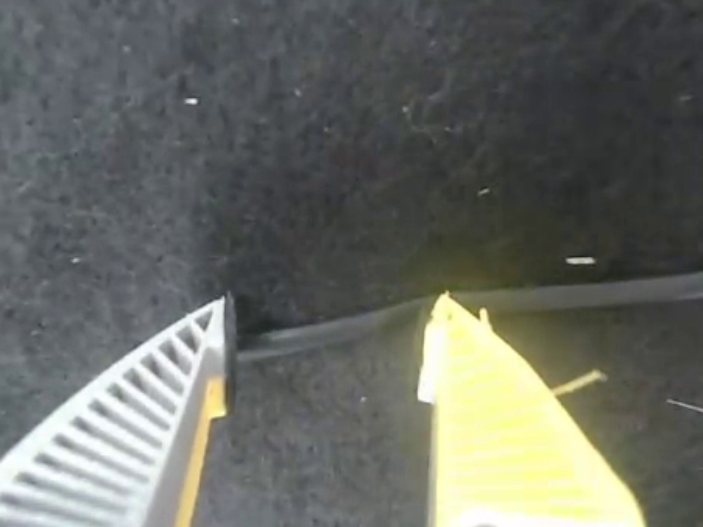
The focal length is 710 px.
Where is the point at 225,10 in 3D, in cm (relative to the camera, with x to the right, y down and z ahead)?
(-1.8, -3.6, 9.8)

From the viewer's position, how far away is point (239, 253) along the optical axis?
0.116 metres

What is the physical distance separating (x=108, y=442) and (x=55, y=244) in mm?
40

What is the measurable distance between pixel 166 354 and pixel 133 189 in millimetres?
26

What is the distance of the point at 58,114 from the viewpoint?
0.337 ft

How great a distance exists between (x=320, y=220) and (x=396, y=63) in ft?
0.091

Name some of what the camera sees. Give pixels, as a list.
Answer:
- thin black cable (574, 292)

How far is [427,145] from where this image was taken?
4.33 inches

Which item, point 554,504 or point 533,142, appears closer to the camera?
point 554,504

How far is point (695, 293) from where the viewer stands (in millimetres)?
126

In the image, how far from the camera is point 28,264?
0.374ft

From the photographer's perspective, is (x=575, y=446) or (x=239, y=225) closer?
(x=575, y=446)

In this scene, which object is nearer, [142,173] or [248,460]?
[142,173]

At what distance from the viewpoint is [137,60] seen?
100mm

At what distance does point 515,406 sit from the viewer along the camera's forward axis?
9.6cm

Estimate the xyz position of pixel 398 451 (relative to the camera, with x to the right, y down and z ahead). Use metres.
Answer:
(0.009, 0.036, 0.139)

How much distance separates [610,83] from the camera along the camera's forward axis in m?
0.108
